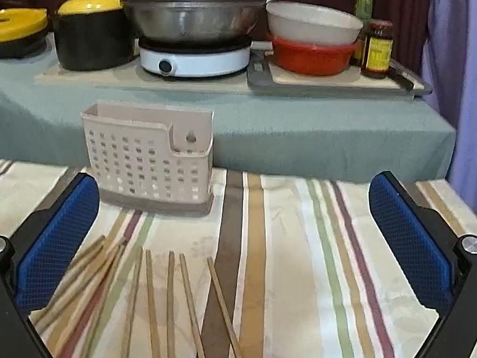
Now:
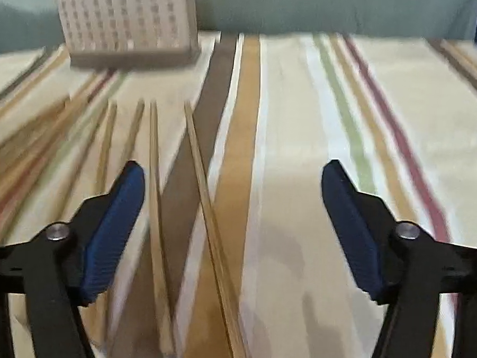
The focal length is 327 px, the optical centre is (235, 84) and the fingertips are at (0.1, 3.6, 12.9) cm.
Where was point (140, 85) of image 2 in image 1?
[166, 232]
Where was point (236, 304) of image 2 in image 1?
out of view
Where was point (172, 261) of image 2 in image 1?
out of view
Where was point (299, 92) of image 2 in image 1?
[297, 247]
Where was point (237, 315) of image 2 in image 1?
out of view
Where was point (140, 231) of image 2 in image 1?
out of view
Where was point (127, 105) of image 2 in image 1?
[159, 254]
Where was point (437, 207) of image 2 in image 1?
[389, 344]
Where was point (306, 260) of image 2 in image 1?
out of view
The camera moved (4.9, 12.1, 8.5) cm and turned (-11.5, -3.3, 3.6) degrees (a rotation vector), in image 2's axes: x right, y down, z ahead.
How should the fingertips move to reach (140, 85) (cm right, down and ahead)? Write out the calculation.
In image 1: (166, 232)
Lens distortion: too large to triangulate
Depth by eye ≈ 36.3 cm
Right of the camera ≈ -10.8 cm
Down from the camera ≈ 0.1 cm
Offset = (right, down, depth) - fingertips = (-10.8, 0.1, 36.3) - (0.1, 3.6, 12.9) = (-10.9, -3.5, 23.4) cm
Would the fingertips close on that exact spot? no
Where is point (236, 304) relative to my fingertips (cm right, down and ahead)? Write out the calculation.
In image 1: out of view, so can't triangulate
Depth by eye ≈ 14.4 cm
Right of the camera ≈ 0.1 cm
Down from the camera ≈ 11.6 cm
Offset = (right, down, depth) - fingertips = (0.1, 11.6, 14.4) - (0.1, 3.6, 12.9) = (0.0, 8.0, 1.5) cm
Would the fingertips close on that exact spot? no
